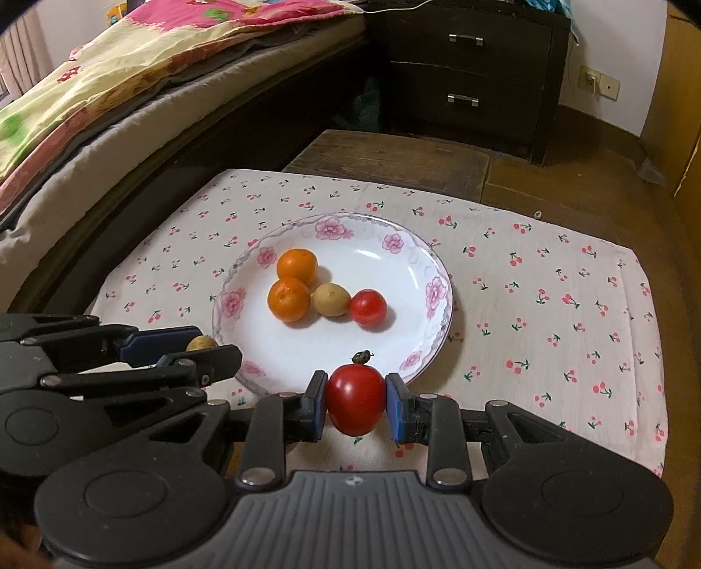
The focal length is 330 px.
**Where in the image do you see a red tomato, and how far from the camera (in inches)?**
(356, 399), 5.1in

**Find a plate and give the pixel.**
(421, 350)

**Could you estimate how far the point at (536, 323) is from the camera (inches)?**
around 9.7in

**small yellow fruit visible?**
yes

